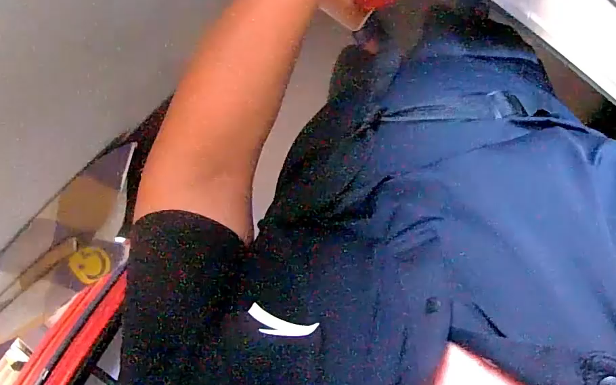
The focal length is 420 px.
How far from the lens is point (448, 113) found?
291mm

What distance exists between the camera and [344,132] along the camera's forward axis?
318 millimetres

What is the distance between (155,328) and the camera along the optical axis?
282mm

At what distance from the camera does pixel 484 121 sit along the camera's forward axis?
0.277 m

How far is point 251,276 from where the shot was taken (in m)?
0.252
